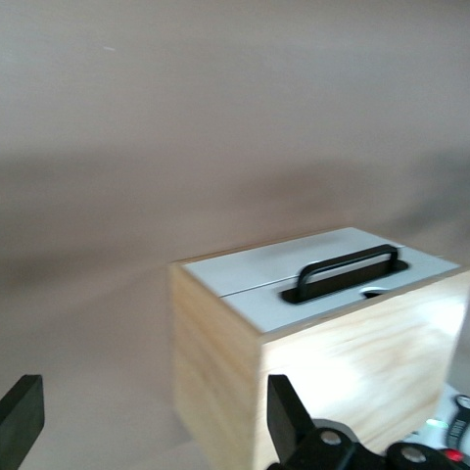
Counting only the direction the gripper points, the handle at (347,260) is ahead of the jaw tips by 27.0 cm.
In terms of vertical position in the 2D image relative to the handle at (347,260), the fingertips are further down.
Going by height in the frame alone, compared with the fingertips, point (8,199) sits higher.
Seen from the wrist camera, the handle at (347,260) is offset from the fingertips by 20.0 cm right.
